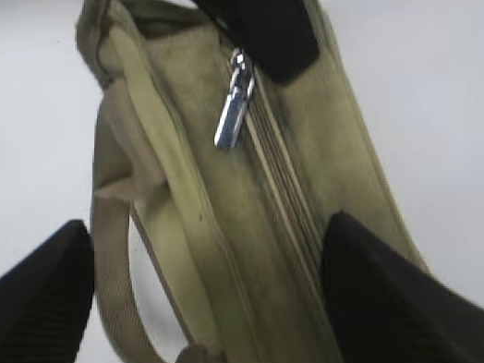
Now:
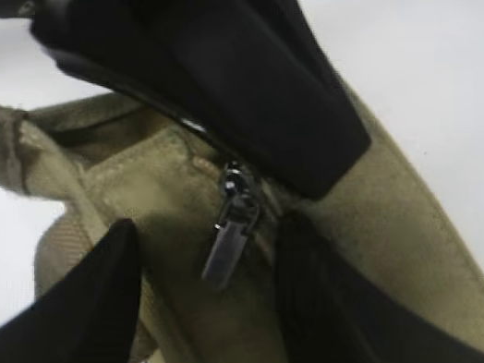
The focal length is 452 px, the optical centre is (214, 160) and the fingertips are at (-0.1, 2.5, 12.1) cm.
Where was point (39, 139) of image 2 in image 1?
[120, 12]
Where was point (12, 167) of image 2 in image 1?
[93, 35]
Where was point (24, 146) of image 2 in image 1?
[108, 17]
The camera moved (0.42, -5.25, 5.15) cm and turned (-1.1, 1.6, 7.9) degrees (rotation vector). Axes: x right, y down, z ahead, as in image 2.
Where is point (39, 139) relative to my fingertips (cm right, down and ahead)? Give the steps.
In image 1: (120, 12)
Lens distortion: small
Without the rotation = (120, 12) rotated by (1.1, -1.6, -7.9) degrees = (86, 17)
Parallax in y = 17 - 139 = -122 px
Pixels from centre = 17 - 160 = -143 px
Depth = (focal length * move down - pixels from centre * move ahead) / parallax = (452 * (-5.25) - (-143) * 5.15) / (-122) = (-2373 - (-736.45)) / (-122) = -1636.55 / (-122) = 13.4 cm
Right of the camera = (x - centre x) * depth / focal length = (39 - 214) * 13.4 / 452 = -5.2 cm
Down from the camera = (y - centre y) * depth / focal length = (139 - 160) * 13.4 / 452 = -0.6 cm
From the fingertips = (right, down, depth) - fingertips = (-5.2, -0.6, 13.4) - (-0.1, 2.5, 12.1) = (-5.1, -3.1, 1.3) cm
Between the fingers? no
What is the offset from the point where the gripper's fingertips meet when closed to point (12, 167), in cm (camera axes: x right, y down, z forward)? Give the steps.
In image 1: (93, 35)
Lens distortion: small
Without the rotation = (93, 35) rotated by (1.1, -1.6, -7.9) degrees = (62, 44)
Parallax in y = 44 - 167 = -123 px
Pixels from centre = 44 - 160 = -116 px
Depth = (focal length * move down - pixels from centre * move ahead) / parallax = (452 * (-5.25) - (-116) * 5.15) / (-123) = (-2373 - (-597.4)) / (-123) = -1775.6 / (-123) = 14.4 cm
Right of the camera = (x - centre x) * depth / focal length = (12 - 214) * 14.4 / 452 = -6.4 cm
Down from the camera = (y - centre y) * depth / focal length = (167 - 160) * 14.4 / 452 = 0.2 cm
From the fingertips = (right, down, depth) - fingertips = (-6.4, 0.2, 14.4) - (-0.1, 2.5, 12.1) = (-6.3, -2.3, 2.3) cm
Between the fingers? no
